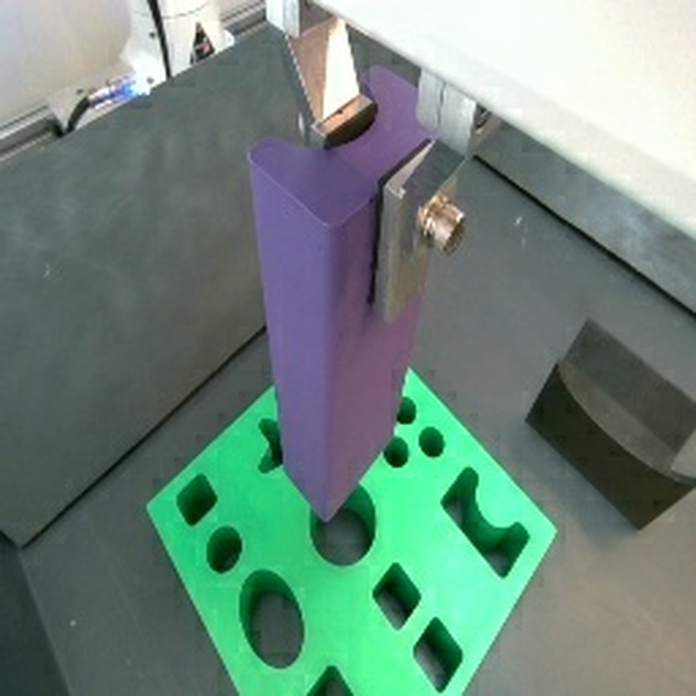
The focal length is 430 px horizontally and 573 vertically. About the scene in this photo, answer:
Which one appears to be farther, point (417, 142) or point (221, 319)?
point (221, 319)

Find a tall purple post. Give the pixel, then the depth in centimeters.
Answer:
(333, 327), 13.8 centimeters

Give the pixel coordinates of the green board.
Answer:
[205, 517]

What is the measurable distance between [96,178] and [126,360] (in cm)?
12.2

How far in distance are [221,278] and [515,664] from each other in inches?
14.49

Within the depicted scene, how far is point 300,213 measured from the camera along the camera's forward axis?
11.7 centimetres

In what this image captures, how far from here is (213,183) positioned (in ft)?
1.370

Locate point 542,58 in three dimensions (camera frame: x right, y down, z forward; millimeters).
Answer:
(31, -34, 66)

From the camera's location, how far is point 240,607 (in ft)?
1.013

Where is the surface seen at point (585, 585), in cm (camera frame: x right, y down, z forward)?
(20.8, 14.9, 35.7)

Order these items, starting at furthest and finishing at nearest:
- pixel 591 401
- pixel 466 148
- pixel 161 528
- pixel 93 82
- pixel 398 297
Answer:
pixel 93 82, pixel 591 401, pixel 161 528, pixel 398 297, pixel 466 148

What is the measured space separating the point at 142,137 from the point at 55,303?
0.133 metres

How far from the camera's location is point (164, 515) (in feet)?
1.087

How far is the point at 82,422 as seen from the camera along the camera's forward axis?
1.226ft

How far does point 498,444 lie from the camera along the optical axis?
1.366ft

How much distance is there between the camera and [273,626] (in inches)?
13.41

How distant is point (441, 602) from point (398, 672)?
1.88 inches

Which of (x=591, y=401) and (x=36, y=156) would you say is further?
(x=591, y=401)

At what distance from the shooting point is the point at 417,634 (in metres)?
0.295
